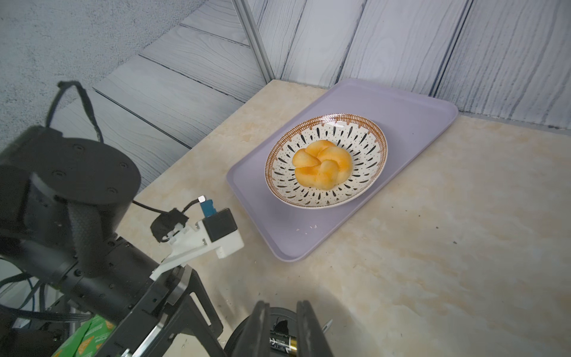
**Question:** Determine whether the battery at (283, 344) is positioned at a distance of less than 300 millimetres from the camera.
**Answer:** Yes.

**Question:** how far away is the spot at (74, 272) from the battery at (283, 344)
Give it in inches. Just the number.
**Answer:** 7.2

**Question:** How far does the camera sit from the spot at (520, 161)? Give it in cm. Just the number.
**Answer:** 25.6

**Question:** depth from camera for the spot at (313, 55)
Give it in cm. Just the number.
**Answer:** 50.0

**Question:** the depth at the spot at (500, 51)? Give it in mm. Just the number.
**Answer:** 274

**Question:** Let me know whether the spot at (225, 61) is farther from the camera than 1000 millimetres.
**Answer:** No.

